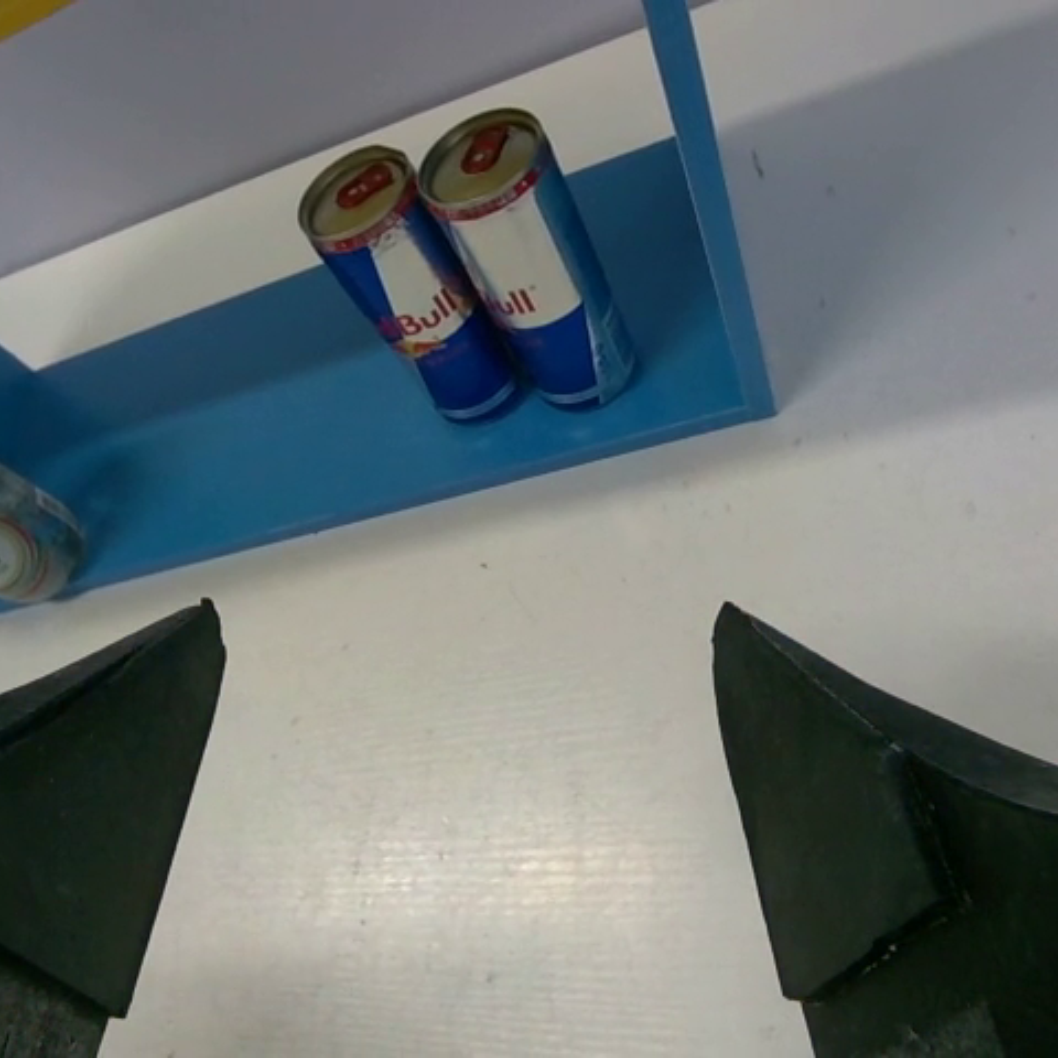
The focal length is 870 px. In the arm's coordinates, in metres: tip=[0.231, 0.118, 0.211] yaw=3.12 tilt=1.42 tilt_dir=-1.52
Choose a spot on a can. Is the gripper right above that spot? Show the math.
Can: pixel (366, 221)
Where the gripper would land: (712, 844)
Offset right in the picture ~ -0.077 m
Offset up in the picture ~ 0.207 m
Picture right, in the arm's axes = (cos(yaw), sin(yaw)) = (cos(3.12), sin(3.12)) = (-1.000, 0.022)
Picture up, in the arm's axes = (-sin(yaw), cos(yaw)) = (-0.022, -1.000)
Move = offset right * picture right + offset up * picture up = -0.077 * (-1.000, 0.022) + 0.207 * (-0.022, -1.000) = (0.072, -0.209) m
Goal = tip + move = (0.231, 0.118) + (0.072, -0.209) = (0.303, -0.091) m
Length of the move = sqrt(0.072**2 + (-0.209)**2) = 0.221 m
Lined up (within 0.02 m)? 0.221 >= 0.02, so no
